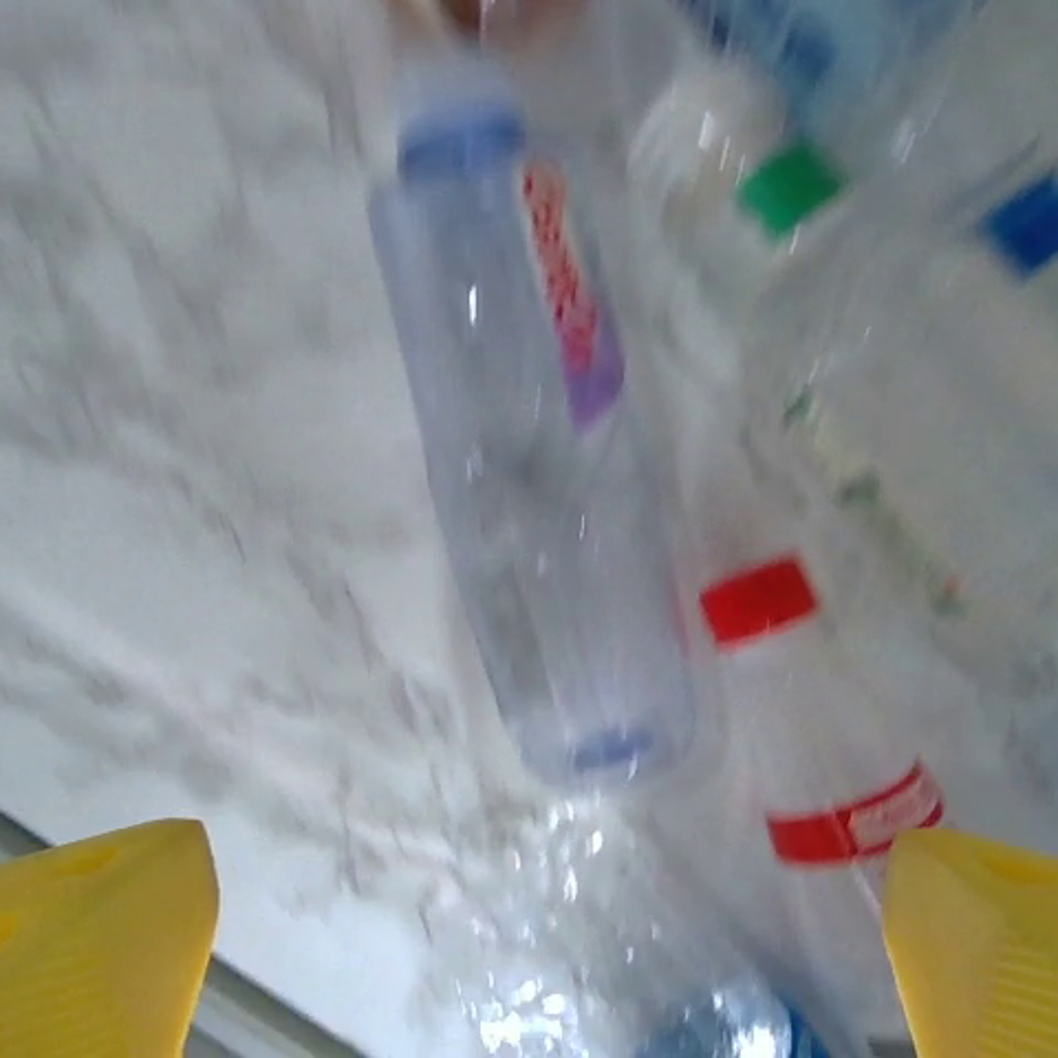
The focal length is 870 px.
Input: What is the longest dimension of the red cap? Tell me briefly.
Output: Maybe 29 mm.
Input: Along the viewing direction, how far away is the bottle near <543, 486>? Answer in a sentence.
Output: I'd say 236 mm.
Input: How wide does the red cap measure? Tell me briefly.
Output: Approximately 18 mm.
